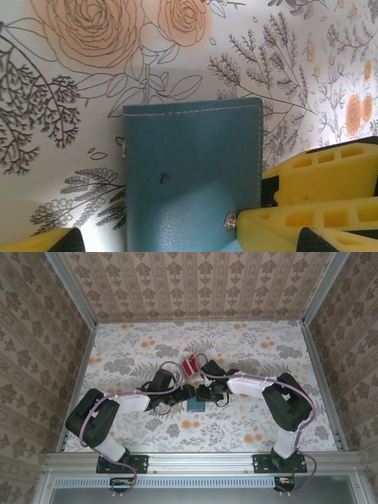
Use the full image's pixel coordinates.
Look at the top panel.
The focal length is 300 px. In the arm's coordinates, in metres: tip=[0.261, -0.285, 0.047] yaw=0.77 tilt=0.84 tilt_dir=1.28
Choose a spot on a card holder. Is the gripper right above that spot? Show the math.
Card holder: at (184, 201)
Where the gripper would land: (162, 227)
Offset right in the image ≈ 0.009 m
Offset up in the image ≈ 0.008 m
Image right, in the arm's axes = (cos(yaw), sin(yaw)) = (cos(0.77), sin(0.77)) = (0.718, 0.696)
Image up, in the arm's axes = (-sin(yaw), cos(yaw)) = (-0.696, 0.718)
Move = offset right · image right + offset up · image up = 0.009 · (0.718, 0.696) + 0.008 · (-0.696, 0.718) = (0.001, 0.012) m
New position = tip + move = (0.261, -0.285) + (0.001, 0.012) = (0.262, -0.273) m
Length of the move = √(0.001² + 0.012²) = 0.012 m
Lined up (within 0.02 m)? 0.012 < 0.02, so yes
